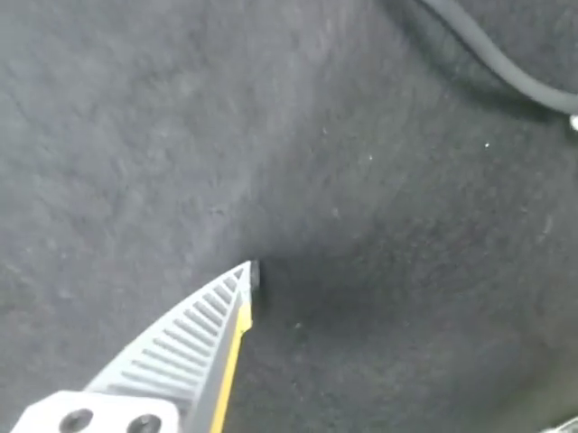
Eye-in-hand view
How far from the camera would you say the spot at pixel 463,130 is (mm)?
121 millimeters
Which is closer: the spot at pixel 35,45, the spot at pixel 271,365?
The spot at pixel 35,45
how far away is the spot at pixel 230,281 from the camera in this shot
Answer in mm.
115 millimeters
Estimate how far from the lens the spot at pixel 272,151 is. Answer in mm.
122 millimeters
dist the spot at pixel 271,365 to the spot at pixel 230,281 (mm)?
44 millimeters
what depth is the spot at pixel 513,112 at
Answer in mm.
120 millimeters
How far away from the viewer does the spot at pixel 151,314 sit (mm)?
137 millimeters
